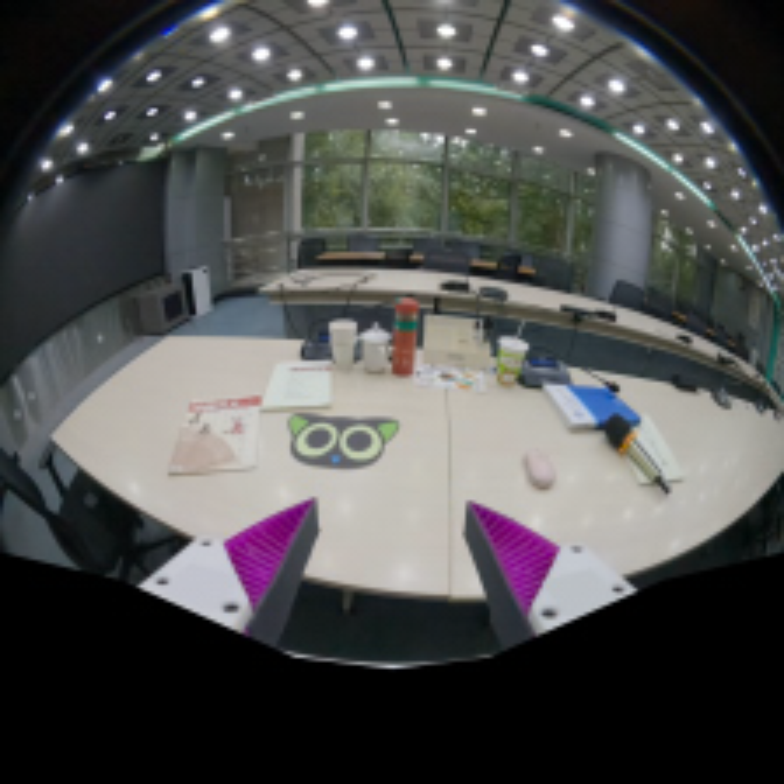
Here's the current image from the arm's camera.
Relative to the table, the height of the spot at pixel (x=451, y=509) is 0.00 metres.
